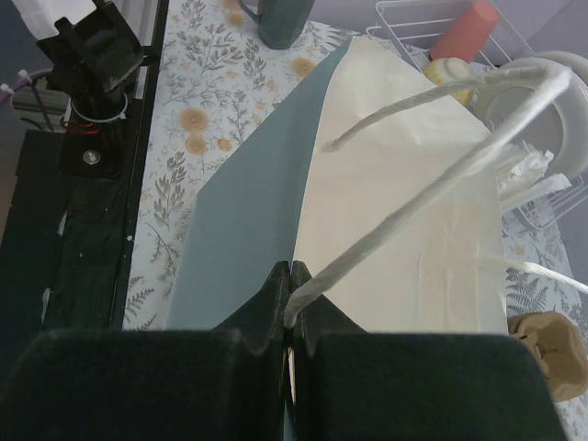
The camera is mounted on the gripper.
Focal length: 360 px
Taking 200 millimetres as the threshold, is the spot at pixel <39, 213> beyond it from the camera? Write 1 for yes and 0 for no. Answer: 1
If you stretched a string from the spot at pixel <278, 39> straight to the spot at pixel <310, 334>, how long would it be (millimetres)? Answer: 607 millimetres
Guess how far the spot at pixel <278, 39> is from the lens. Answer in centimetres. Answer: 58.7 centimetres
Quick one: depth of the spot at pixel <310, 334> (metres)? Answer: 0.075 metres
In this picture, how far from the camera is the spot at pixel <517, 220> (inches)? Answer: 24.7 inches
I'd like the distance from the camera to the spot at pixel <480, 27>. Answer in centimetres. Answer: 61.7 centimetres
